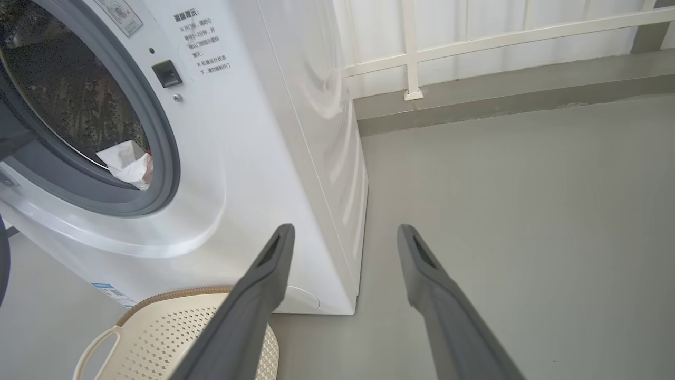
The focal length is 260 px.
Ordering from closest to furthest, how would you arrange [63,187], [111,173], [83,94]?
[63,187], [111,173], [83,94]

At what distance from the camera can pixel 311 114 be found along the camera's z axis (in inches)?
13.48

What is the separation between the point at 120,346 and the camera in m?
0.45

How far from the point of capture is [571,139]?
2.439 feet

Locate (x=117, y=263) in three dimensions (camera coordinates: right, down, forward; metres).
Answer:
(-0.406, 0.099, 0.474)

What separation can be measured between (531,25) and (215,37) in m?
1.18

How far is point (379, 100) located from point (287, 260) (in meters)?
1.19

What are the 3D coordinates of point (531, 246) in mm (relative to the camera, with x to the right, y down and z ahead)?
(406, 73, 528)

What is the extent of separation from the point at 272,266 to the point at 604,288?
2.005ft

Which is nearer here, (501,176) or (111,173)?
(111,173)

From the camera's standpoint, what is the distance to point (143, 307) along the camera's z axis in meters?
0.48

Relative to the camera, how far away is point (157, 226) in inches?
16.20

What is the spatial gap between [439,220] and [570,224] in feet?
0.88

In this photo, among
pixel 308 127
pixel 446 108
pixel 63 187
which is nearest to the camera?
pixel 308 127

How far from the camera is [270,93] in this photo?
23.7 centimetres

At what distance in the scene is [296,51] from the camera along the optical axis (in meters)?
0.30

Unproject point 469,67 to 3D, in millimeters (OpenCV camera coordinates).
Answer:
(573, -617, 1095)

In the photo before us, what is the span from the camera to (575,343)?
1.262 ft

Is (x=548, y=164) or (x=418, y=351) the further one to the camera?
(x=548, y=164)

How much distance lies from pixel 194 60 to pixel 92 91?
0.58 m

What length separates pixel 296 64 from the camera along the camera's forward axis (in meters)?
0.30

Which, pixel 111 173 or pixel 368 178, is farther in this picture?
pixel 368 178

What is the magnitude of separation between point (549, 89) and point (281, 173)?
1.06 metres
